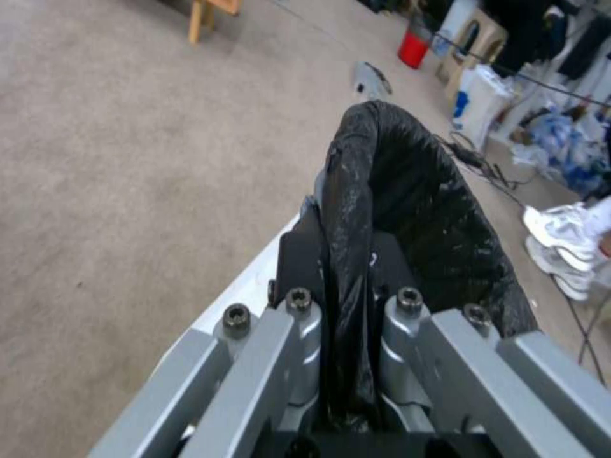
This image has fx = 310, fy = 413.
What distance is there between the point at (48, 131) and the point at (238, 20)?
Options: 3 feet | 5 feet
3 feet
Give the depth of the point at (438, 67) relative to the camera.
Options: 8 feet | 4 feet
8 feet
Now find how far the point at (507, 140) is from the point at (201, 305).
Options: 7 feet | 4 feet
7 feet
